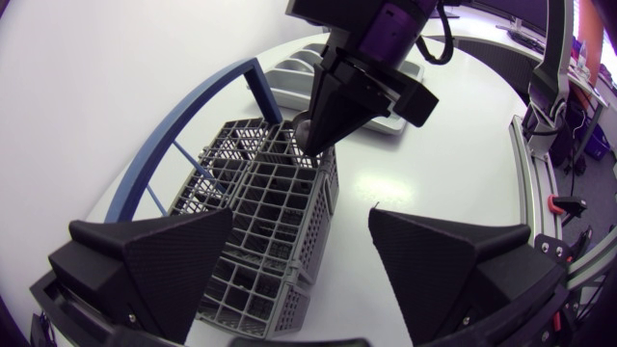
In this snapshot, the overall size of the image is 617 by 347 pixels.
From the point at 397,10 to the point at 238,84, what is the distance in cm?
59.6

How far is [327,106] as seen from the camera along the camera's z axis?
153 mm

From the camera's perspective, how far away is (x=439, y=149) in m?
0.321

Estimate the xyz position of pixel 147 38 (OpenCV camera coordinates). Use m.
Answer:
(-0.441, -0.345, 0.448)

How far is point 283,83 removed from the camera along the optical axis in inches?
20.76

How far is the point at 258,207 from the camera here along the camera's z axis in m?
0.179

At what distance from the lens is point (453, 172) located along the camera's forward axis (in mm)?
286

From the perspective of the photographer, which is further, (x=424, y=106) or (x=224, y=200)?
(x=224, y=200)

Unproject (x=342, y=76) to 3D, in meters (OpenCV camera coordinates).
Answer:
(0.030, -0.056, 0.143)

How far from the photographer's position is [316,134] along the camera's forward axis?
0.170 metres

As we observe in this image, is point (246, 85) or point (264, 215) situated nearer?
point (264, 215)

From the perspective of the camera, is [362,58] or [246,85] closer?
[362,58]

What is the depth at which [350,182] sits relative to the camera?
319 millimetres

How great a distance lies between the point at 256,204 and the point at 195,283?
0.398 feet

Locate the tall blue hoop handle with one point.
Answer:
(168, 133)

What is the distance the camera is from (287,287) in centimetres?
13.0

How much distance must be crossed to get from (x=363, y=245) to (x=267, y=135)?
0.586 ft

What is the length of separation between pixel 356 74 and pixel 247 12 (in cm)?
84.1
